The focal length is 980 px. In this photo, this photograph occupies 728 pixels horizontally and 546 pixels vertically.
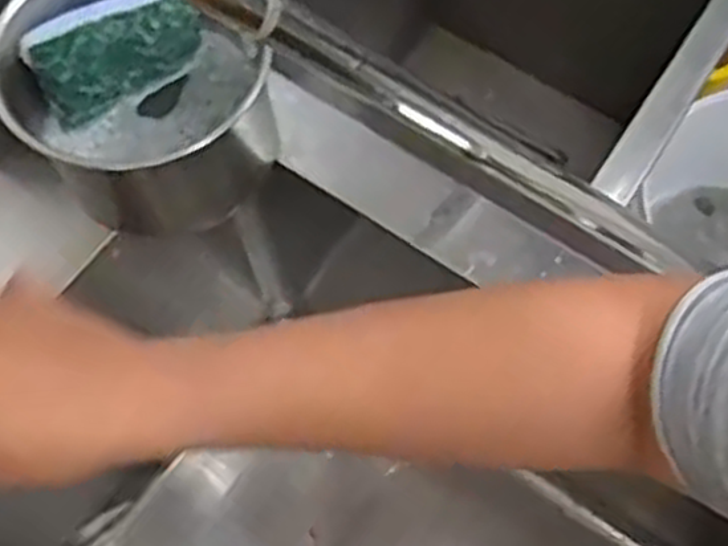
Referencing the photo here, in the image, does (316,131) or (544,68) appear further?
(544,68)

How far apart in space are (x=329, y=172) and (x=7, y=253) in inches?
8.79

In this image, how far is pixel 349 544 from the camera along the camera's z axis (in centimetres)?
84.2

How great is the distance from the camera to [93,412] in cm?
41.7

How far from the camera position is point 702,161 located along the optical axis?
4.125 ft

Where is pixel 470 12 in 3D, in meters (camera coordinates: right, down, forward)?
(0.138, -0.337, 1.273)

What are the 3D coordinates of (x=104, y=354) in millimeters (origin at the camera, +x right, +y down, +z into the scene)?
(-111, 35, 434)

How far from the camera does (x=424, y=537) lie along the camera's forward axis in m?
0.833

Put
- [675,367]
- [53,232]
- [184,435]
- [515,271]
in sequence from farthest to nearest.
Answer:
[53,232] → [515,271] → [184,435] → [675,367]

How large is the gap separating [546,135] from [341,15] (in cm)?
33.0

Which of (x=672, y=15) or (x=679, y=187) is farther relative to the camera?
(x=679, y=187)

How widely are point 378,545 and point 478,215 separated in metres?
0.348

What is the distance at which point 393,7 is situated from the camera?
1320 mm

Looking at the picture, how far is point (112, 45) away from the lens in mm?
611

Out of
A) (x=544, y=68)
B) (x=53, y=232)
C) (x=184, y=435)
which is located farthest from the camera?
(x=544, y=68)

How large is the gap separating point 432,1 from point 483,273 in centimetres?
75.4

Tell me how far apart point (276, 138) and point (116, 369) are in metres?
0.290

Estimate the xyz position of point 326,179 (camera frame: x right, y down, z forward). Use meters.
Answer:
(-0.023, -0.061, 0.645)

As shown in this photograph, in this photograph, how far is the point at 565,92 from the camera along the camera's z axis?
1.309 metres

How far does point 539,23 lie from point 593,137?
0.669ft

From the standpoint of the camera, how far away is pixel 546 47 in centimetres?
125.4

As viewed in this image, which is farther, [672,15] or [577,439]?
[672,15]

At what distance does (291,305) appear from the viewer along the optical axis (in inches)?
35.69
